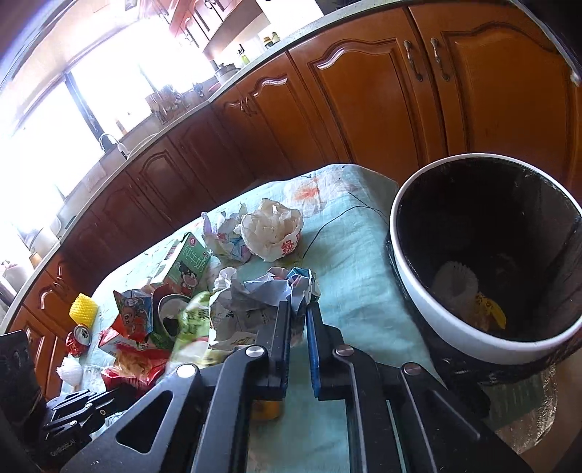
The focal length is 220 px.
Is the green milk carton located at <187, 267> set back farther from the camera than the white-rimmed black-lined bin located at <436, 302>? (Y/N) Y
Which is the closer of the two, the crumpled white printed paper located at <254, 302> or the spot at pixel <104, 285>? the crumpled white printed paper located at <254, 302>
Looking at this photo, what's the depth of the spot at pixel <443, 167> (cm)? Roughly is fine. 17 cm
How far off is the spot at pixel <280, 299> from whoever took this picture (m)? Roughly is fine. 0.12 m
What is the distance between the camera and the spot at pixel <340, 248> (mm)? 183 mm
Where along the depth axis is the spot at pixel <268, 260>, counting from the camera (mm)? 202 mm
